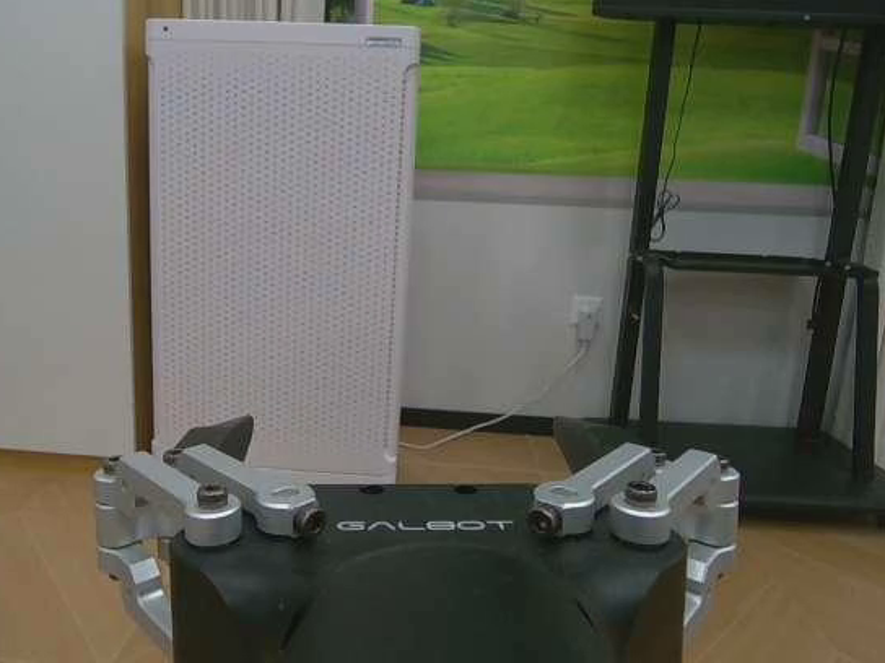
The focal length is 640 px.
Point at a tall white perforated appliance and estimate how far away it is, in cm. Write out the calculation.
Position in the image: (280, 239)
Edges: (151, 248), (407, 254)
Apparent size = √((407 - 151)² + (254 - 248)²) = 256 px
Physical size ≈ 54.9 cm
Distance from the camera = focal length × physical size / apparent size = 640 × 54.9 / 256 = 137.2 cm
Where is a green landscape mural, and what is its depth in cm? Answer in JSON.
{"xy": [532, 64], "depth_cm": 174.5}
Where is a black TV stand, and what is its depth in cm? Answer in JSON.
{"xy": [822, 351], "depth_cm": 170.8}
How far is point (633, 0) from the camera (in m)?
1.449
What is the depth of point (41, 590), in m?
1.157
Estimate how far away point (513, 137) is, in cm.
178.5
